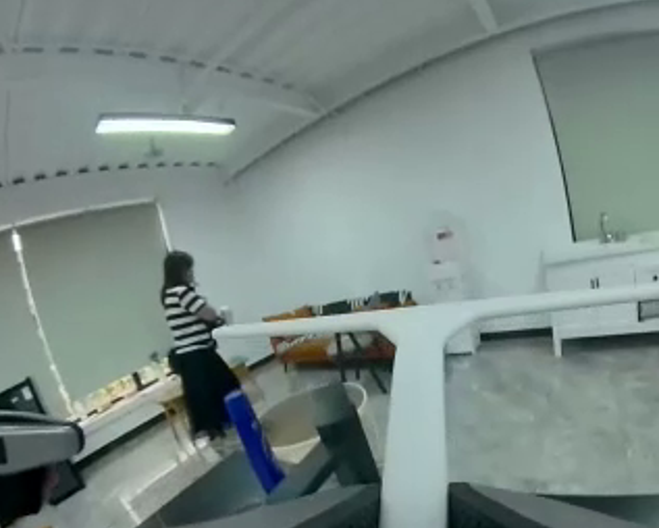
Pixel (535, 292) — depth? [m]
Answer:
around 2.19 metres
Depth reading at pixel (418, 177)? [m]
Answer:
around 2.75 metres
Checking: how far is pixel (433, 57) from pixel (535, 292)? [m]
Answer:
around 2.11 metres
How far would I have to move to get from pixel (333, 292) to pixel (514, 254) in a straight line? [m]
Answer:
around 1.96 metres
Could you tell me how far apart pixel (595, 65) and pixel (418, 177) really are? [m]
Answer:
around 1.73 metres
